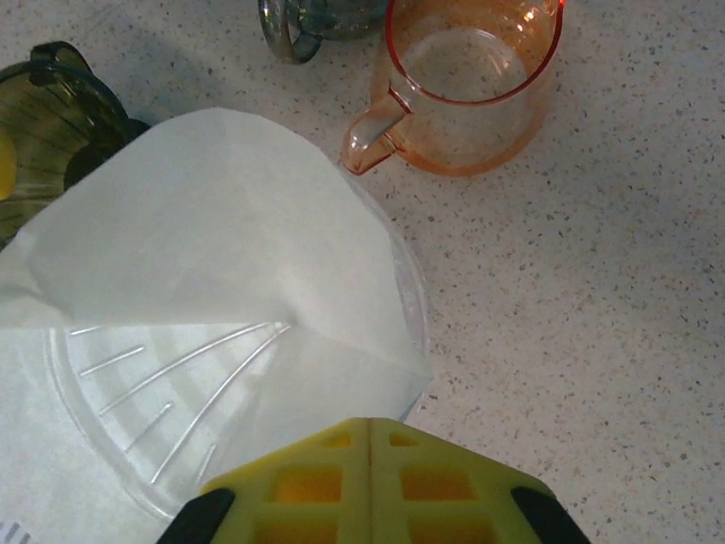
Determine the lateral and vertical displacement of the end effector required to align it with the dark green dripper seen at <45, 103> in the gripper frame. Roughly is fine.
17 cm left; 5 cm up.

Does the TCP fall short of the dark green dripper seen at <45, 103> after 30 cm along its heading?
No.

